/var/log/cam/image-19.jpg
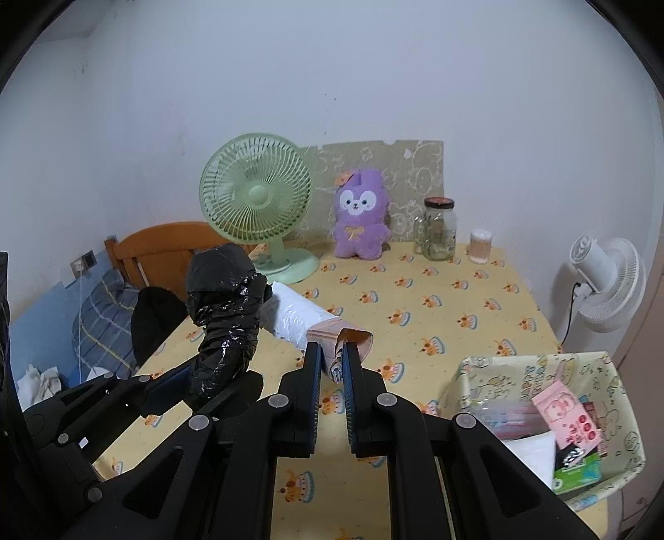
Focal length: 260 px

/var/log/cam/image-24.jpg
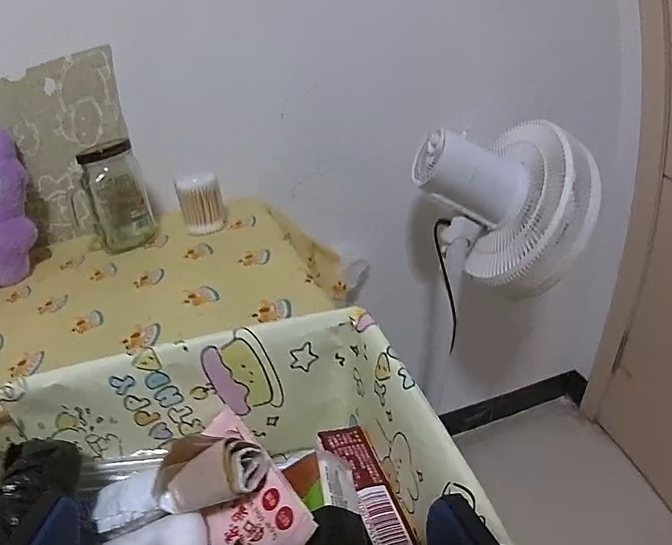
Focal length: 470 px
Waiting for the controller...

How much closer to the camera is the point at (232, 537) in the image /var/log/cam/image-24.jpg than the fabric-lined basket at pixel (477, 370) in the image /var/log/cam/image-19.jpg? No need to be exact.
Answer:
0.04 m
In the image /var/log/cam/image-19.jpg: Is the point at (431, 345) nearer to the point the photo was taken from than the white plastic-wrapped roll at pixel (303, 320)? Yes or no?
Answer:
no
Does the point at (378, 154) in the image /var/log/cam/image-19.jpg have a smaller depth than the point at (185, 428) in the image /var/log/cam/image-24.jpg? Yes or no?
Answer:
no
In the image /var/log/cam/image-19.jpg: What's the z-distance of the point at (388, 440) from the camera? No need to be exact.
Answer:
about 0.07 m
